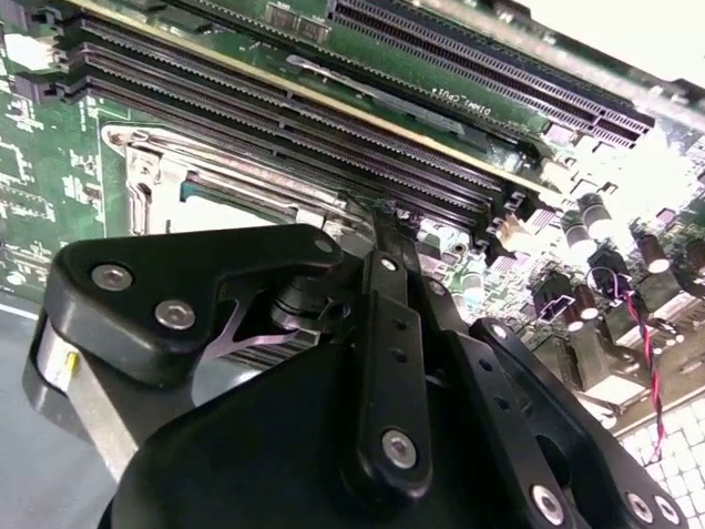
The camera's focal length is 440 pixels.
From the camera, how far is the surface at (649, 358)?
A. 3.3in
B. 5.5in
B.
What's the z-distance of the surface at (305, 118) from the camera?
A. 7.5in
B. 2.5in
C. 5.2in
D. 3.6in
C.
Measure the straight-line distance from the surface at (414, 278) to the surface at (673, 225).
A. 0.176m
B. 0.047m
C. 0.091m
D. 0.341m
C.
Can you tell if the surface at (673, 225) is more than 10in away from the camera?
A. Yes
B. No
B.
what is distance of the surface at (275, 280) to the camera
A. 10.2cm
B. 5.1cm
A.
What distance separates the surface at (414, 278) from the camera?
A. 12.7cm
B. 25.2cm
A.
